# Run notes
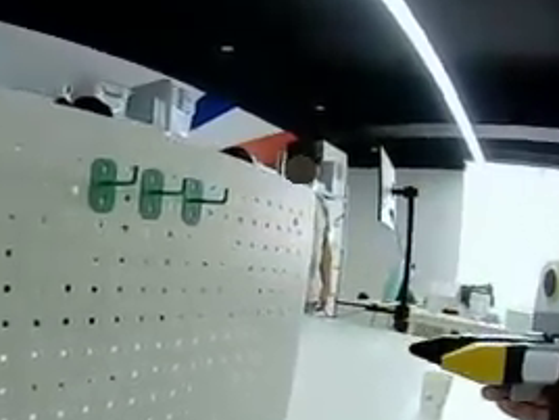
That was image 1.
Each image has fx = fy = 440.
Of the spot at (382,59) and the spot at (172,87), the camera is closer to the spot at (172,87).
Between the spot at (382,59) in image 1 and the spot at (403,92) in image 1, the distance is 0.71 m.
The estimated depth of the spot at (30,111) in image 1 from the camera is 0.28 m.
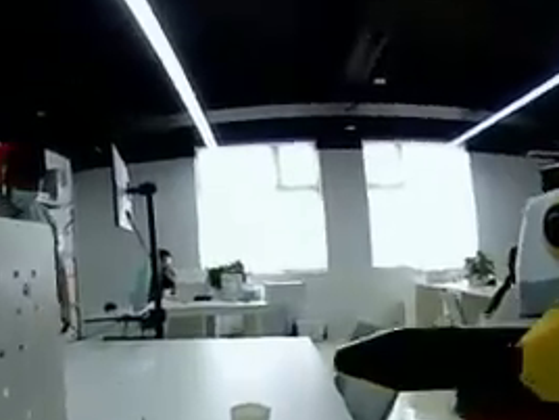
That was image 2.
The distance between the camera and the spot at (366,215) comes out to 5.88 m.
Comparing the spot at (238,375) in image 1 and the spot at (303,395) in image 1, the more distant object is the spot at (303,395) in image 1.
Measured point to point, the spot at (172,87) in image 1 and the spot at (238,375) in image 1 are 2.94 m apart.
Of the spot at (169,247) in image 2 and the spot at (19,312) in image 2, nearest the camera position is the spot at (19,312) in image 2.
